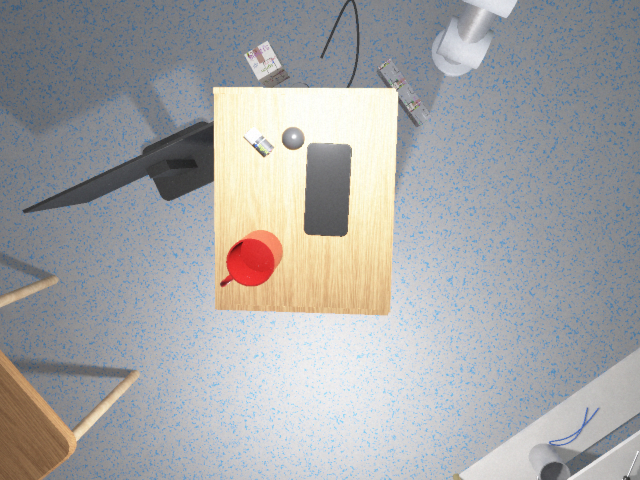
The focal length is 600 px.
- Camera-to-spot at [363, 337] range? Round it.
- Around 1.8 m
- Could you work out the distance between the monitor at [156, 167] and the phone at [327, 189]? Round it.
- Around 0.6 m
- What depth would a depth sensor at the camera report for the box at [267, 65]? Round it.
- Around 1.5 m
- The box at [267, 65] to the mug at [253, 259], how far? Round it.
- Around 0.6 m
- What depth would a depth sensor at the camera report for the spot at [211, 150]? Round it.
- Around 1.7 m
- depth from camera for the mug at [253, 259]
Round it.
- Around 1.0 m
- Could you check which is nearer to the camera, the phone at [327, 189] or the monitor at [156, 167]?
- The phone
